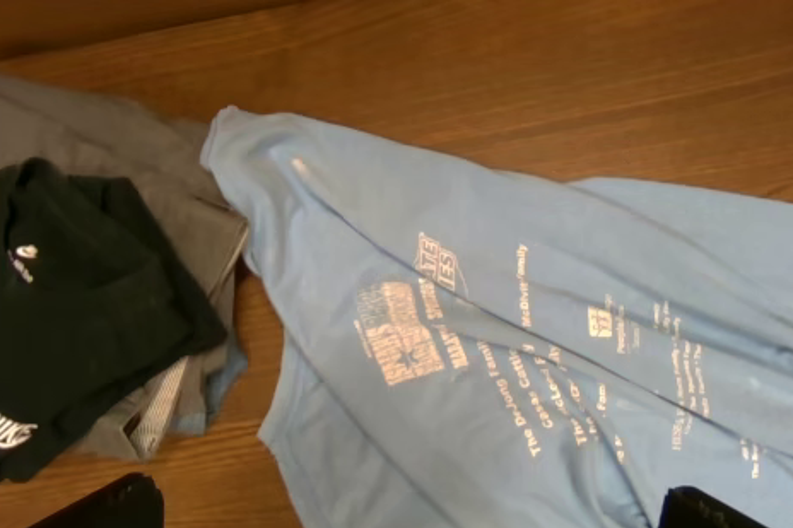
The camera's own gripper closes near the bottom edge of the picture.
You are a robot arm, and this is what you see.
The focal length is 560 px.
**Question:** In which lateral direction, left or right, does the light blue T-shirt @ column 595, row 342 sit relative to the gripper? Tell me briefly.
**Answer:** Confirmed: right.

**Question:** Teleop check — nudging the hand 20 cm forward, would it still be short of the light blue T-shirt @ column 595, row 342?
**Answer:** Yes

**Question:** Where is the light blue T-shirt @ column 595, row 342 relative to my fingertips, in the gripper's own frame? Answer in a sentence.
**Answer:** Shift 15.0 cm right, 15.5 cm down and 33.0 cm forward.

